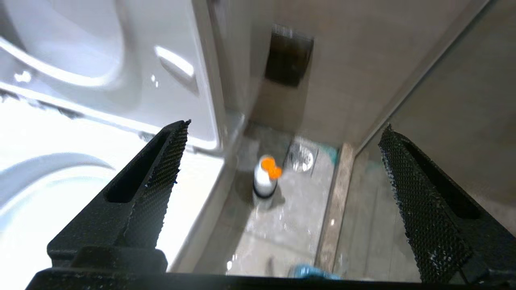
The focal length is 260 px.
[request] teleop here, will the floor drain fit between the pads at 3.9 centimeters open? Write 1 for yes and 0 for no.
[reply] 0
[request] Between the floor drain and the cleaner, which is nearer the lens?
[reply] The cleaner
